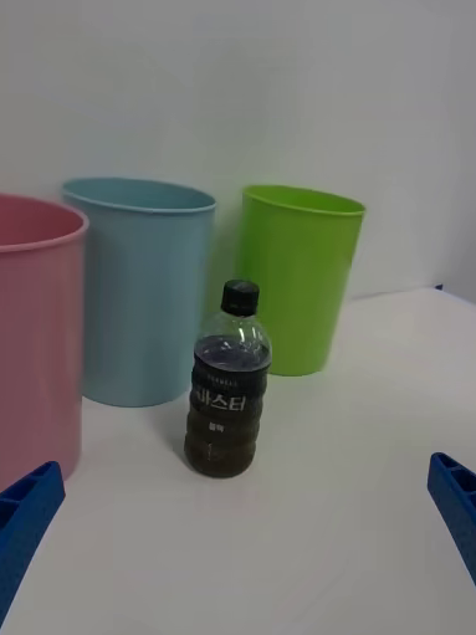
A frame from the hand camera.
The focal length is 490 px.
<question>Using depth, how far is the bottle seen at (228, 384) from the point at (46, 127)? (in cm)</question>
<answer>roughly 34.0 centimeters</answer>
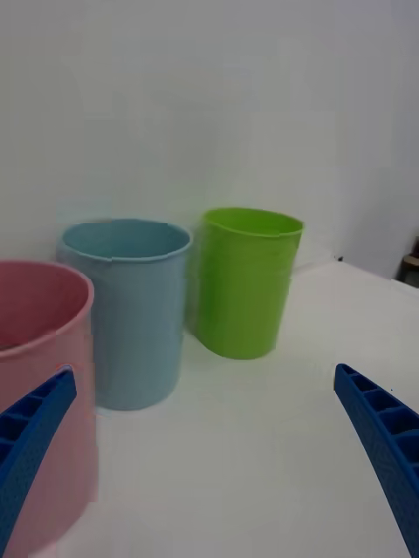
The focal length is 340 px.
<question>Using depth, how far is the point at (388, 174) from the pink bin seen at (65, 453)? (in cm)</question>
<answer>roughly 115.3 centimeters</answer>
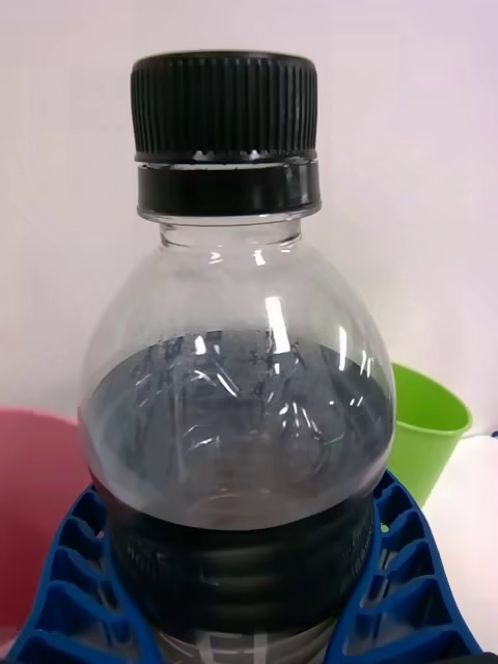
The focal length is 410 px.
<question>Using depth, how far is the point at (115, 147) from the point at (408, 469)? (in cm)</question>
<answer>roughly 40.3 centimeters</answer>
